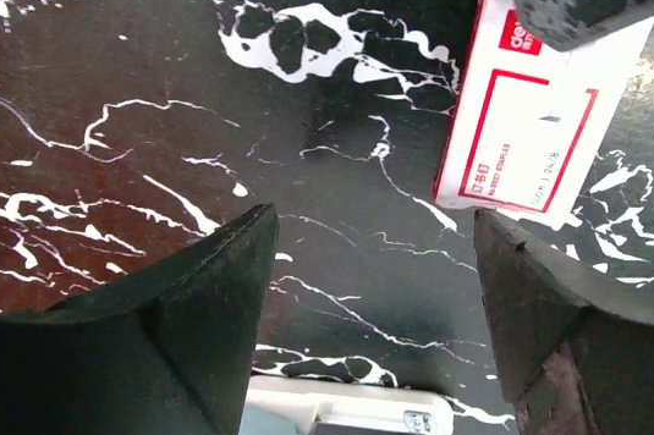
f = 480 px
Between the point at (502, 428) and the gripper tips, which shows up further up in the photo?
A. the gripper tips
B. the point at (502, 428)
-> A.
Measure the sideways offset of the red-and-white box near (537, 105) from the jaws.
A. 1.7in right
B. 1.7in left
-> A.
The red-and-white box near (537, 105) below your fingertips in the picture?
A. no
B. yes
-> A.
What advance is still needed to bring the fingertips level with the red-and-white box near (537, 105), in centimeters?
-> 0.7cm
